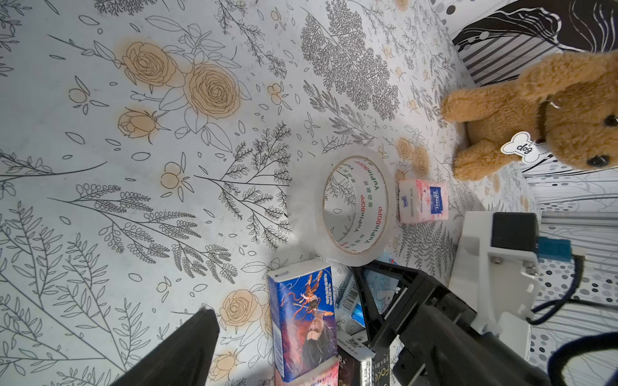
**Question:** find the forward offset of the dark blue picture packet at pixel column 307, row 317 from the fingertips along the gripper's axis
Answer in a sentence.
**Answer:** The dark blue picture packet at pixel column 307, row 317 lies ahead of the gripper tips, along the gripper axis, by 5.0cm.

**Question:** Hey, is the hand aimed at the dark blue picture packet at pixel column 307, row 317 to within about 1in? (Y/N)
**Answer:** N

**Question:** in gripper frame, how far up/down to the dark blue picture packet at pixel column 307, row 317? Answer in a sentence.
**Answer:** The TCP, moving up or down in the gripper's own frame to center on the dark blue picture packet at pixel column 307, row 317, needs to go 7.2cm down.

